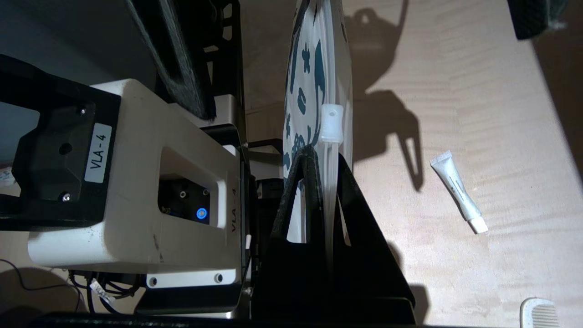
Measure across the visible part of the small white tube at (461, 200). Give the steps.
True span ≈ 7.3 cm
Opposite edges: (439, 155), (478, 233)
Span in the image = √((478 - 439)² + (233 - 155)²) = 87 px
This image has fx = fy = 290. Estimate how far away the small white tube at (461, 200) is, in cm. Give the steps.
Distance from the camera = focal length · true span / span in the image = 290 · 7.3 / 87 = 24.3 cm
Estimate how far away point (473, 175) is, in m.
0.260
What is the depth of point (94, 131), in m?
0.192
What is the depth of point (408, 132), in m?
0.286
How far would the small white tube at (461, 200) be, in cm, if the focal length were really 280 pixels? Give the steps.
Distance from the camera = focal length · true span / span in the image = 280 · 7.3 / 87 = 23.5 cm
